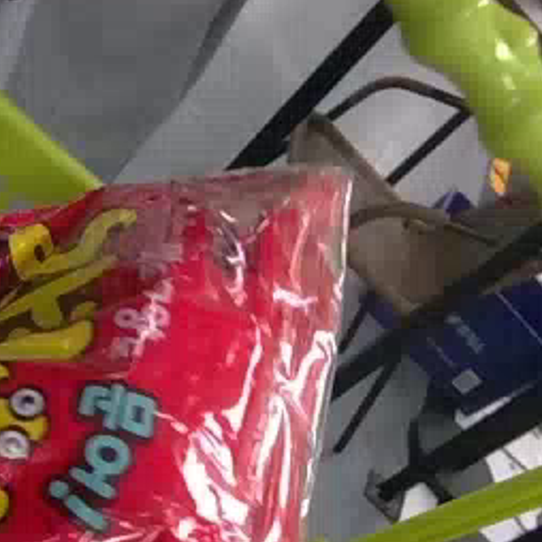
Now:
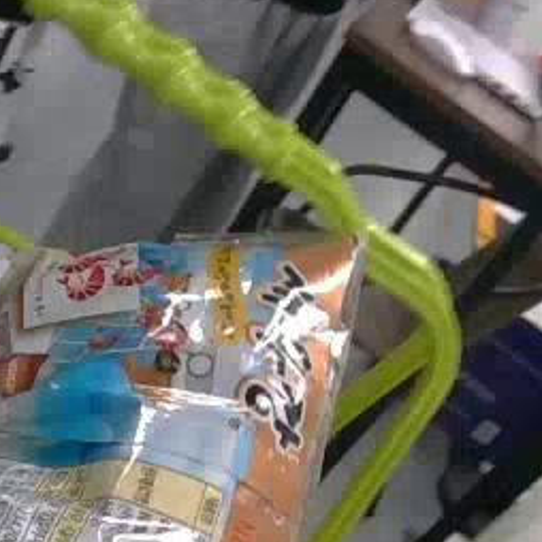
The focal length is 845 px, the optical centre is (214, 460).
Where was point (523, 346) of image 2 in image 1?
[525, 304]
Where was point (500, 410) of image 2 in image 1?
[485, 363]
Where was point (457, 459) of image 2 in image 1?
[432, 406]
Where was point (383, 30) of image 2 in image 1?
out of view
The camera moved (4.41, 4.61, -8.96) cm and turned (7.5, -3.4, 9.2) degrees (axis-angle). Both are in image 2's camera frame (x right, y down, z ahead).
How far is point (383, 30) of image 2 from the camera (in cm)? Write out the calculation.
Match in image 1: out of view, so can't triangulate
Depth by eye ≈ 103.6 cm
